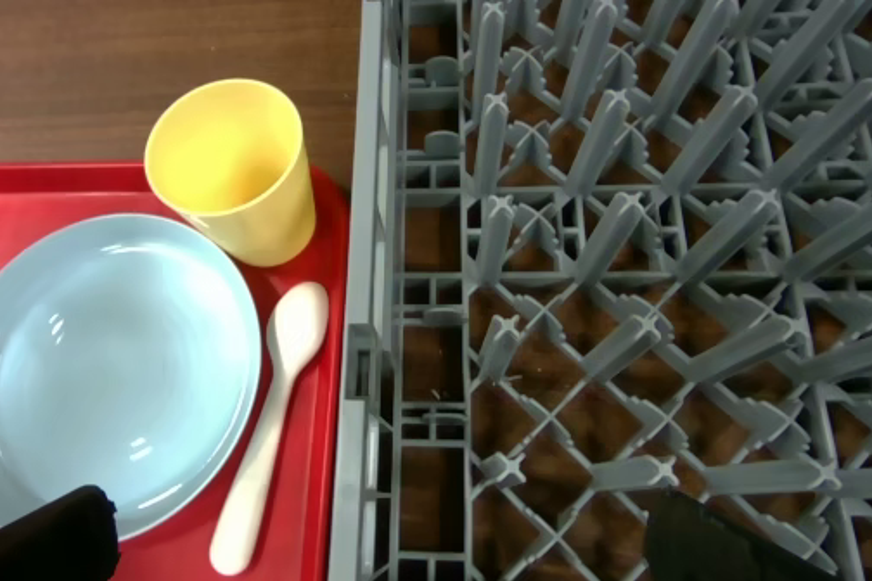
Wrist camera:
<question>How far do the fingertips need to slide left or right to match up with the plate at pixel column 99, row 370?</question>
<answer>163 millimeters to the left</answer>
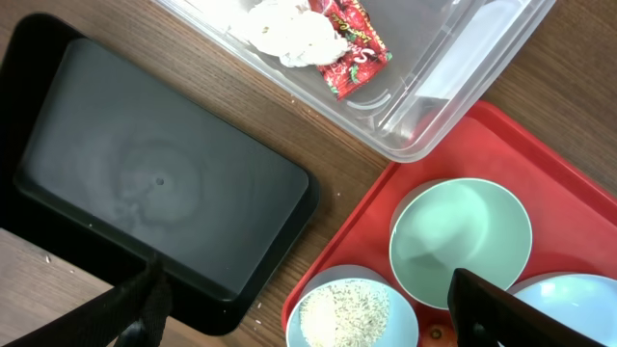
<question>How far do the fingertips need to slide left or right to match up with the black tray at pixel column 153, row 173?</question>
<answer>149 millimeters to the left</answer>
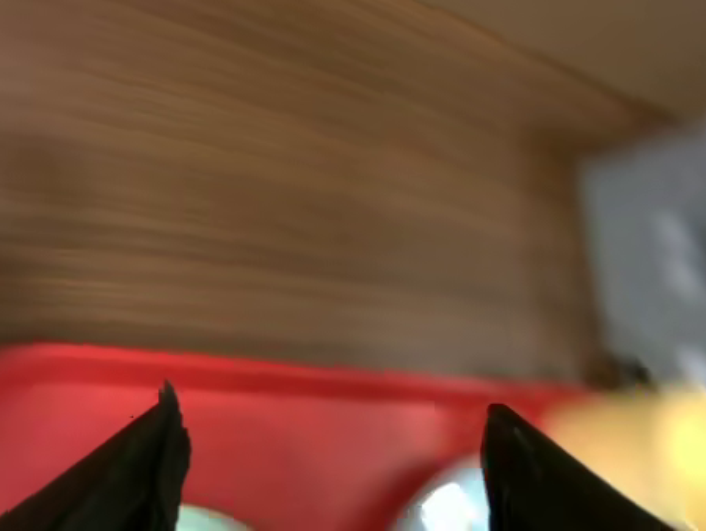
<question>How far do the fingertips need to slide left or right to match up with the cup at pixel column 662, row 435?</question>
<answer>174 millimeters to the right</answer>
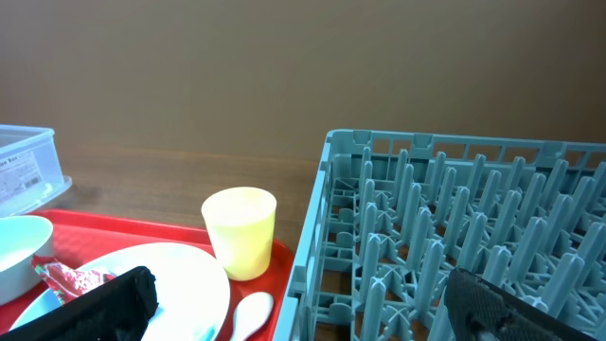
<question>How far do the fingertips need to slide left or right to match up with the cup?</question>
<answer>59 millimeters to the left</answer>
